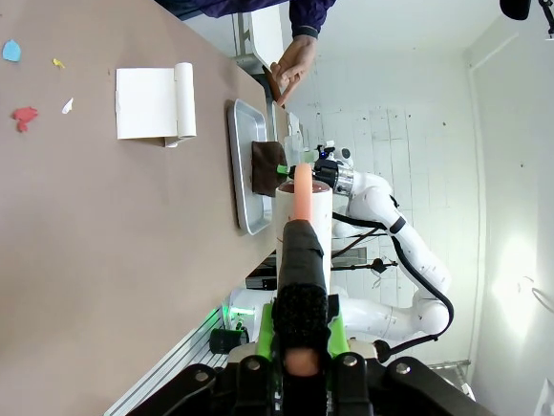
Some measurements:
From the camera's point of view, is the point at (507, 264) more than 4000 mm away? No.
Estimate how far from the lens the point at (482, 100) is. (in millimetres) About 3030 mm.
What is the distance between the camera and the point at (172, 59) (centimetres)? About 58.3 cm.
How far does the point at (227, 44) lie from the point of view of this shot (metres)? About 2.252 m.
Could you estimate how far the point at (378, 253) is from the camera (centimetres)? About 332.4 cm.
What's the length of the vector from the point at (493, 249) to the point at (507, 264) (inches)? About 14.9 in.
